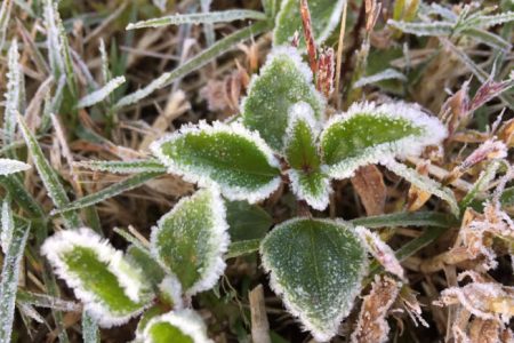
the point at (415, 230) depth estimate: 0.252 m.
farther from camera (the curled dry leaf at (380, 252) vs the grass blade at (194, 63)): The grass blade.
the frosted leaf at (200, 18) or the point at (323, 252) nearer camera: The point at (323, 252).
